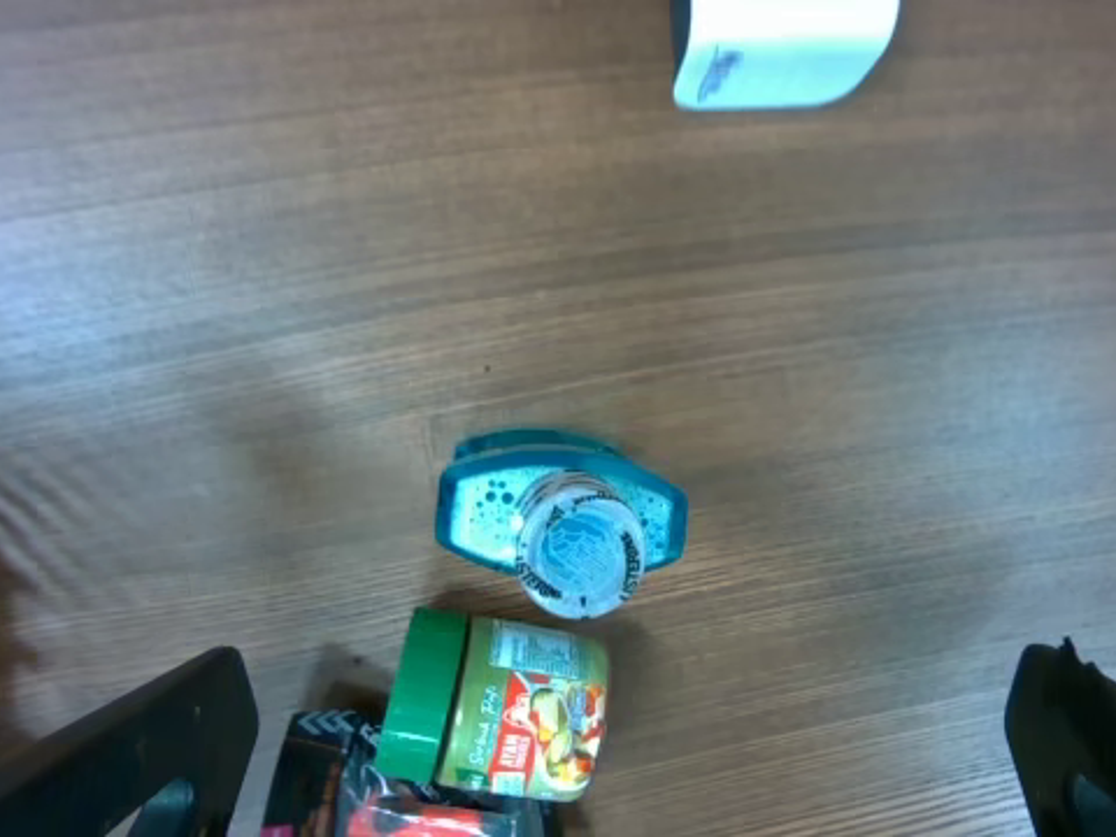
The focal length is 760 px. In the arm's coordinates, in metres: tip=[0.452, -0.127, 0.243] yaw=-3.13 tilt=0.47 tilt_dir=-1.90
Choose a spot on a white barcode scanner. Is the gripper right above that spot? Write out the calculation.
White barcode scanner: pixel (768, 54)
Going straight down, the gripper lands at: (570, 558)
Gap right in the image ≈ 0.090 m
Gap up in the image ≈ 0.182 m
Image right, in the arm's axes = (cos(yaw), sin(yaw)) = (cos(-3.13), sin(-3.13)) = (-1.000, -0.012)
Image up, in the arm's axes = (-sin(yaw), cos(yaw)) = (0.012, -1.000)
Move = gap right × image right + gap up × image up = 0.090 × (-1.000, -0.012) + 0.182 × (0.012, -1.000) = (-0.088, -0.183) m
New position = tip + move = (0.452, -0.127) + (-0.088, -0.183) = (0.364, -0.310) m
Length of the move = √((-0.088)² + (-0.183)²) = 0.203 m
Lined up (within 0.02 m)? 0.203 ≥ 0.02, so no
